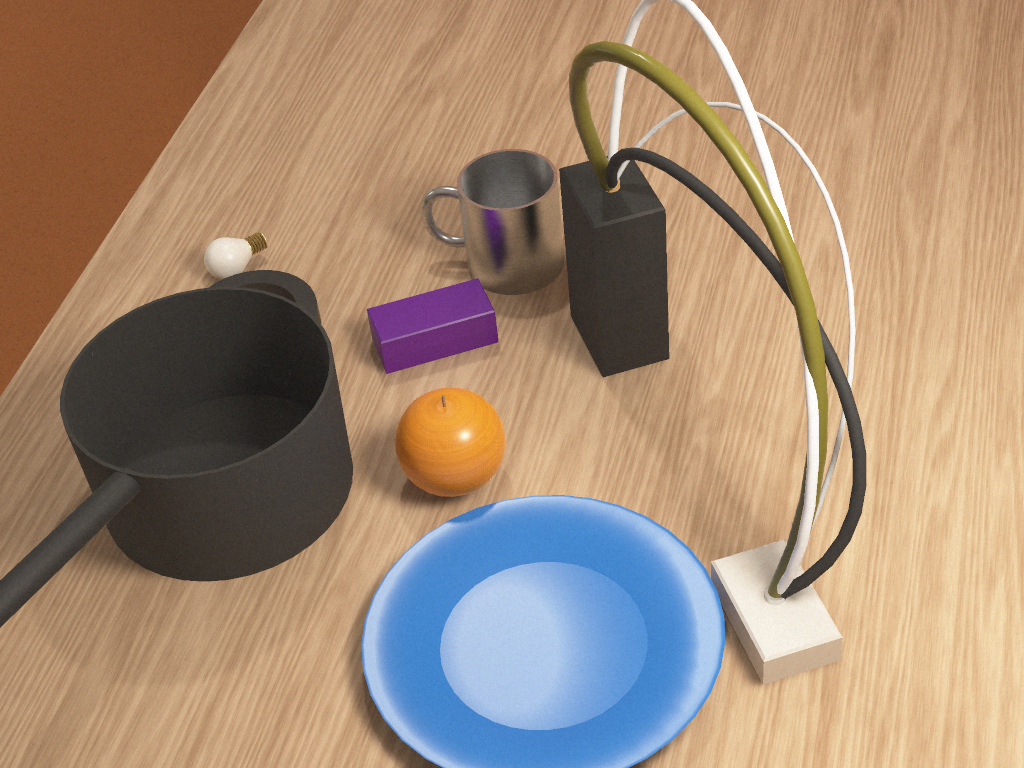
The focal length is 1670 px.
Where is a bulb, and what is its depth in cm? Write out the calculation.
Location: (232, 254)
Edges: (205, 264), (267, 243)
Size in the image = √((267 - 205)² + (264 - 243)²) = 65 px
Real size ≈ 6.0 cm
Depth = focal length · real size / size in the image = 1670 · 6.0 / 65 = 154.2 cm
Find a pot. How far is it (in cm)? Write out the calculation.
Location: (196, 417)
Edges: (129, 312), (185, 579)
Size in the image = √((185 - 129)² + (579 - 312)²) = 273 px
Real size ≈ 21.1 cm
Depth = focal length · real size / size in the image = 1670 · 21.1 / 273 = 129.1 cm
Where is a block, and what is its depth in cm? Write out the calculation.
Location: (432, 325)
Edges: (374, 342), (492, 308)
Size in the image = √((492 - 374)² + (342 - 308)²) = 123 px
Real size ≈ 10.0 cm
Depth = focal length · real size / size in the image = 1670 · 10.0 / 123 = 135.8 cm
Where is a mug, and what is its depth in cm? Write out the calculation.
Location: (506, 235)
Edges: (486, 153), (497, 293)
Size in the image = √((497 - 486)² + (293 - 153)²) = 140 px
Real size ≈ 11.9 cm
Depth = focal length · real size / size in the image = 1670 · 11.9 / 140 = 141.9 cm
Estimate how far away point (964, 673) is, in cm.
111.5
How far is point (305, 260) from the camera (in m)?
1.485
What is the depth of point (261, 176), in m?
1.581
